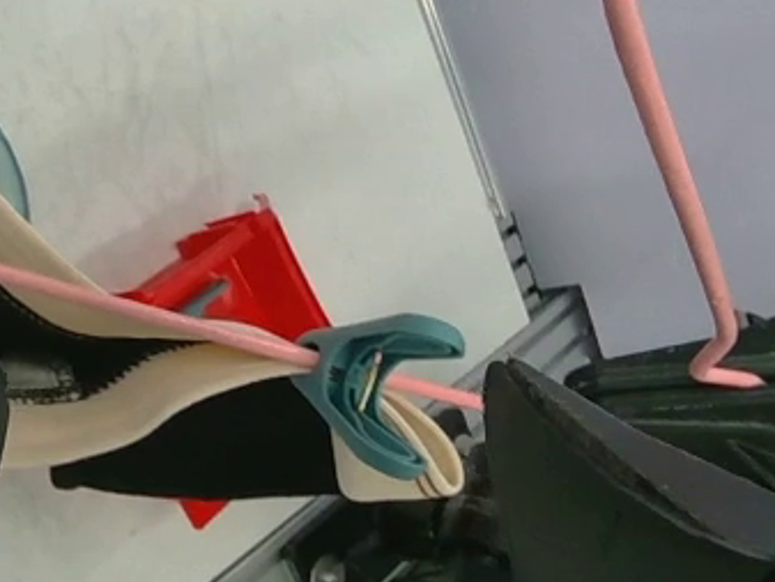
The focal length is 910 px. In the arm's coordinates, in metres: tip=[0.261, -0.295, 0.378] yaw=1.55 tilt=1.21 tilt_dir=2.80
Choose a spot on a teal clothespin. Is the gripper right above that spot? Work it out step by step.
Teal clothespin: at (362, 353)
Going straight down, the gripper lands at: (28, 398)
Offset right in the image ≈ 0.049 m
Offset up in the image ≈ 0.009 m
Image right, in the arm's axes = (cos(yaw), sin(yaw)) = (cos(1.55), sin(1.55)) = (0.021, 1.000)
Image up, in the arm's axes = (-sin(yaw), cos(yaw)) = (-1.000, 0.021)
Move = offset right × image right + offset up × image up = 0.049 × (0.021, 1.000) + 0.009 × (-1.000, 0.021) = (-0.008, 0.049) m
New position = tip + move = (0.261, -0.295) + (-0.008, 0.049) = (0.253, -0.246) m
Distance to move = √((-0.008)² + 0.049²) = 0.050 m
Lined up (within 0.02 m)? 0.050 ≥ 0.02, so no
